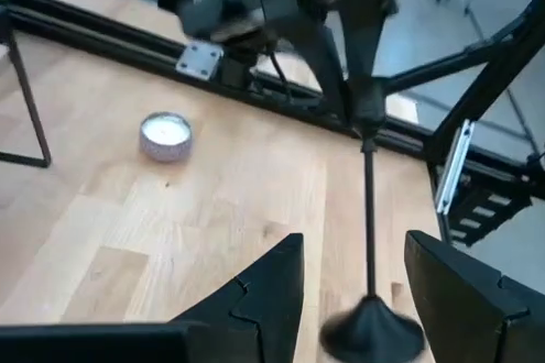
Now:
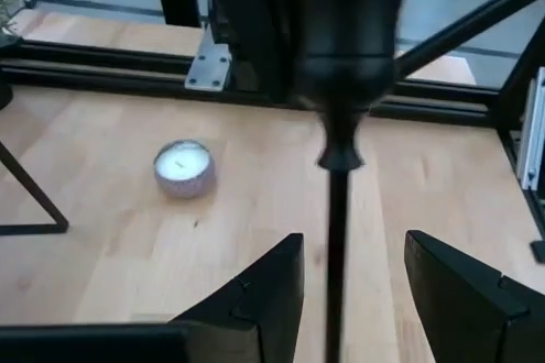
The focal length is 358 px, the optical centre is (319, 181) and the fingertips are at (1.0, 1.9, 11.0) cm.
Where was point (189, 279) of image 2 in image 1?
[155, 229]
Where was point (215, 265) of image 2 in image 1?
[179, 222]
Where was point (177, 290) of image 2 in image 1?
[144, 235]
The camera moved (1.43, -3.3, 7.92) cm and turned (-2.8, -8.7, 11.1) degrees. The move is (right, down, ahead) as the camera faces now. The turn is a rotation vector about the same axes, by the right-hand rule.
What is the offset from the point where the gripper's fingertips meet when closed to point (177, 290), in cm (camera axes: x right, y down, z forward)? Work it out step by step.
Same point in image 1: (144, 235)
Lens distortion: small
With the camera's turn undone = (144, 235) rotated by (2.8, 8.7, -11.1) degrees = (219, 240)
Shift in y = 240 − 290 = -50 px
Pixels from centre = 240 − 181 = 59 px
Depth = (focal length × move down − pixels from centre × move ahead) ÷ shift = (358 × (-3.3) − 59 × 7.92) ÷ (-50) = (-1181.4 − 467.28) ÷ (-50) = -1648.68 ÷ (-50) = 33.0 cm
Right of the camera ≈ -13.1 cm
Down from the camera ≈ 10.2 cm
Offset = (right, down, depth) − fingertips = (-13.1, 10.2, 33.0) − (1.0, 1.9, 11.0) = (-14.1, 8.3, 22.0) cm
Between the fingers? no
